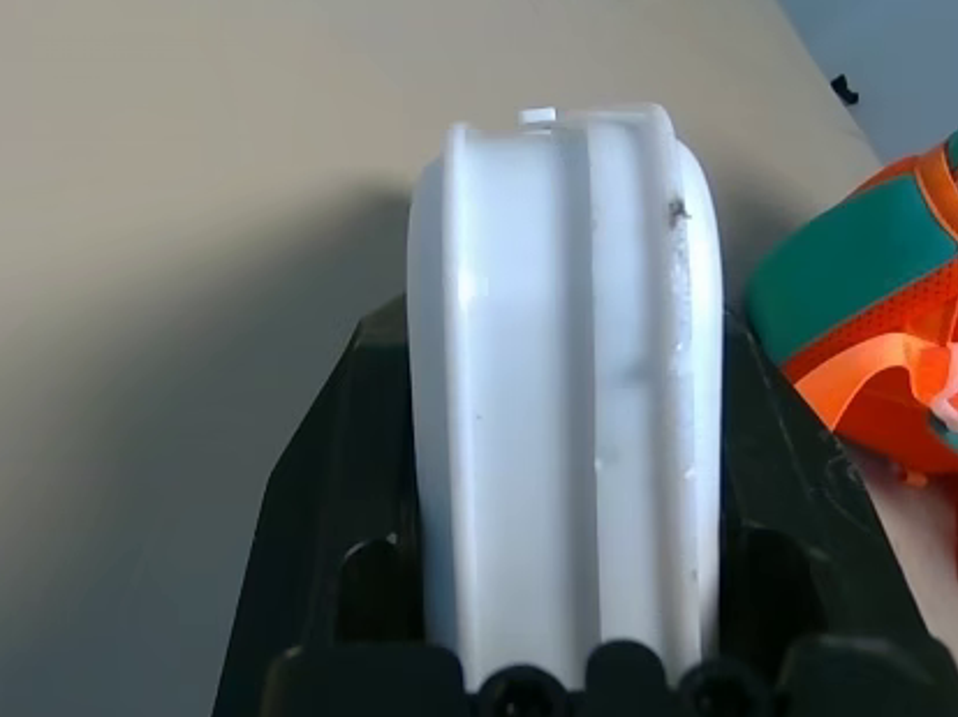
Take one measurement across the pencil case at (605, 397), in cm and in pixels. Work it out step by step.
Physical span ≈ 2.8 cm
Opposite edges: (413, 397), (720, 397)
Apparent span = 720 − 413 = 307 px
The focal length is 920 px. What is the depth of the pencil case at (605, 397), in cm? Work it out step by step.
Depth = focal length × physical span ÷ apparent span = 920 × 2.8 ÷ 307 = 8.4 cm
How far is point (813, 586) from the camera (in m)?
0.07
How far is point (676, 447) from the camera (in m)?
0.08
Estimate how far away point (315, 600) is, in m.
0.07
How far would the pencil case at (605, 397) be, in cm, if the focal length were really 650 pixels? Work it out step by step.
Depth = focal length × physical span ÷ apparent span = 650 × 2.8 ÷ 307 = 5.9 cm
